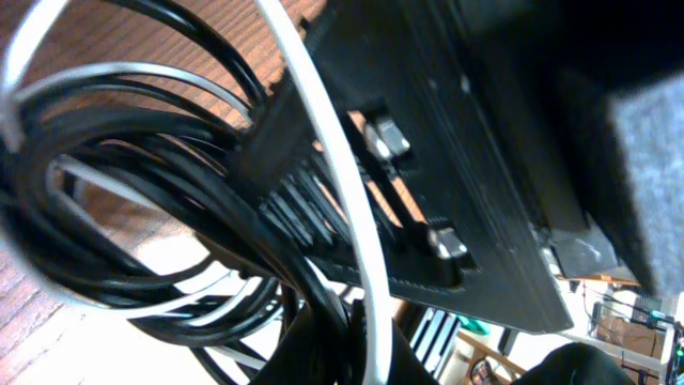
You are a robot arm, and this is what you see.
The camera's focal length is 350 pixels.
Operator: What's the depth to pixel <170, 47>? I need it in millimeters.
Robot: approximately 185 millimeters
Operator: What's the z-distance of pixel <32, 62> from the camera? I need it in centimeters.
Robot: approximately 15.0 centimeters
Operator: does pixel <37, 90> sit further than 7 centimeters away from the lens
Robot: yes
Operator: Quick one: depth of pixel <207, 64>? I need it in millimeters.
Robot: approximately 198 millimeters
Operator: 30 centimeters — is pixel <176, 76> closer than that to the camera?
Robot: yes
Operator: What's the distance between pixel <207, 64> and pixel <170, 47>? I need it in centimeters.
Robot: approximately 2.1 centimeters
